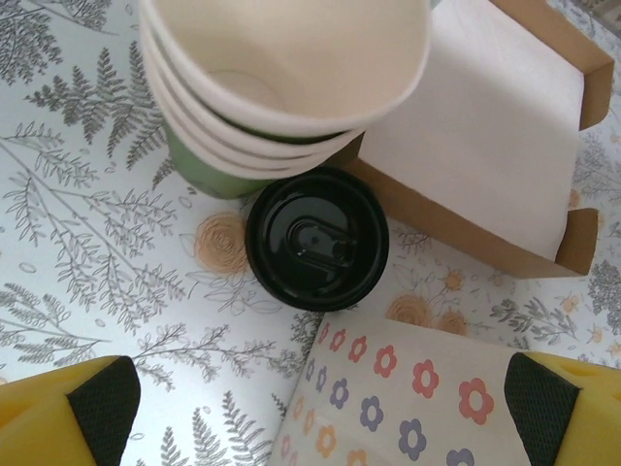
finger alignment to the coffee cup at pixel [218, 160]	Left by 4 centimeters and up by 3 centimeters.
approach-axis distance from the fingertips to the coffee cup at pixel [218, 160]	7 centimeters.
side offset from the fingertips to the brown box at pixel [466, 222]	Right by 10 centimeters.
the brown box at pixel [466, 222] depth along approach from the gripper tips	16 centimeters.
